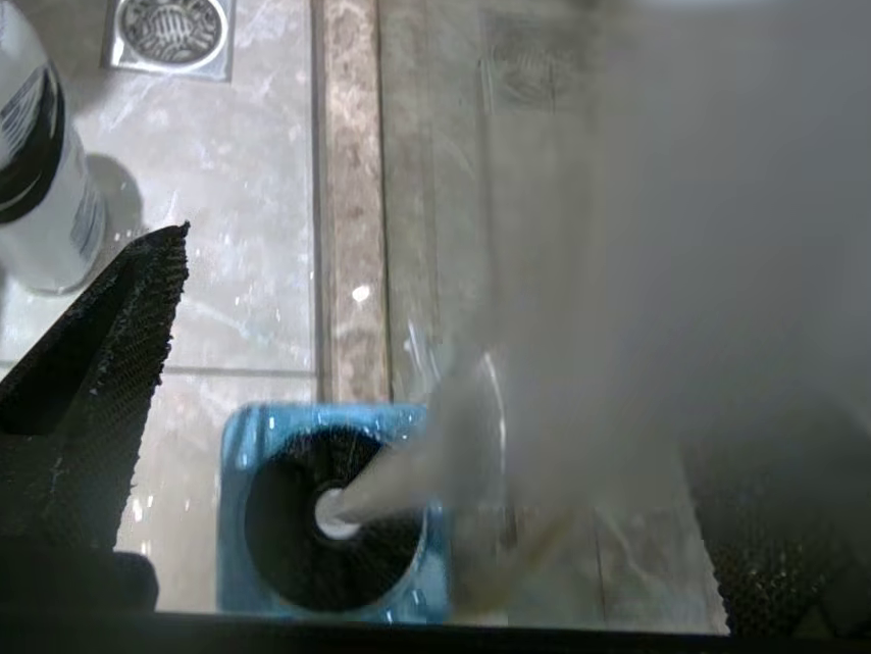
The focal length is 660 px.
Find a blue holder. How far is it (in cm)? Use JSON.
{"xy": [265, 425], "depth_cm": 29.6}
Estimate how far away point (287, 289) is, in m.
0.50
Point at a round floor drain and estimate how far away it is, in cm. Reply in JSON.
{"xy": [169, 14], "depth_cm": 54.3}
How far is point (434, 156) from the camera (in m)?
0.54
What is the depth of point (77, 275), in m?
0.44
